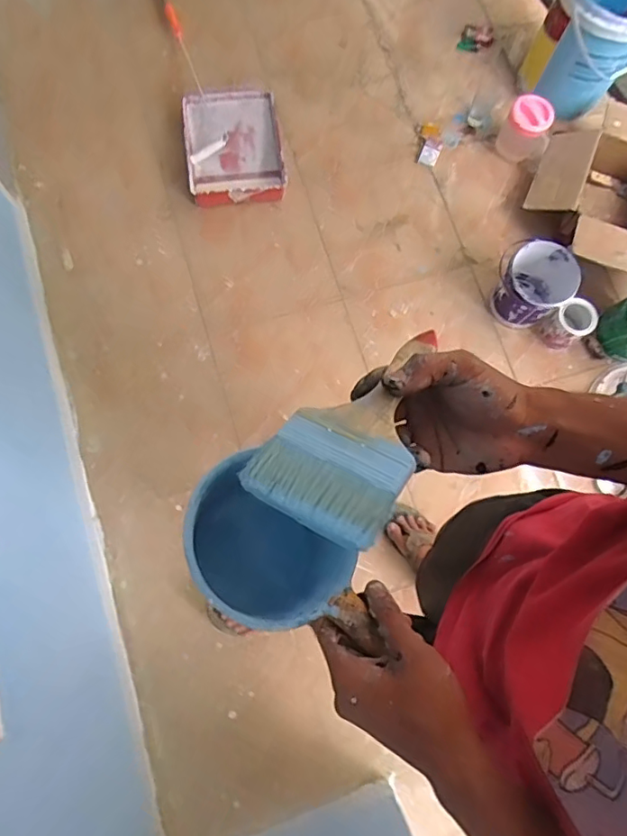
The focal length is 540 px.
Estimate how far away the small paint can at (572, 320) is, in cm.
145.8
